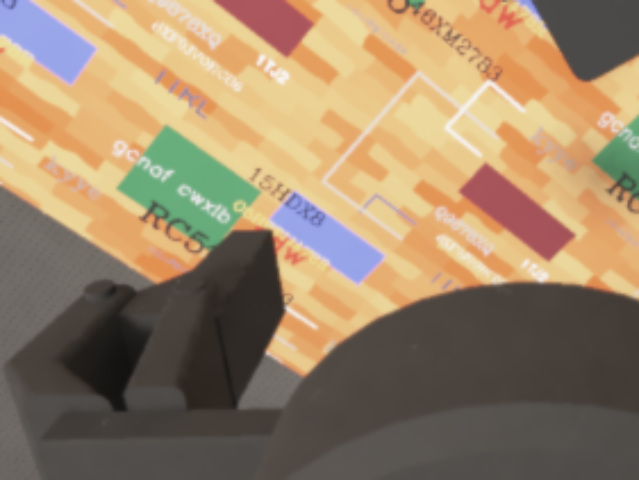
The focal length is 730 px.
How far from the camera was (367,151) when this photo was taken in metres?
0.438

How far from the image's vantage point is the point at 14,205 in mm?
1519

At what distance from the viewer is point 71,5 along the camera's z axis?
1.417 feet

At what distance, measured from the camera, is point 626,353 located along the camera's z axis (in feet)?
0.218

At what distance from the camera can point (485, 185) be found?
1.420ft

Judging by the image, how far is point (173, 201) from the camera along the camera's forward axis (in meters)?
0.481

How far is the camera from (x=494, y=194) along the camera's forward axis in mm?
435

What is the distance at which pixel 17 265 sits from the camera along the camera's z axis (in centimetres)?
158.6
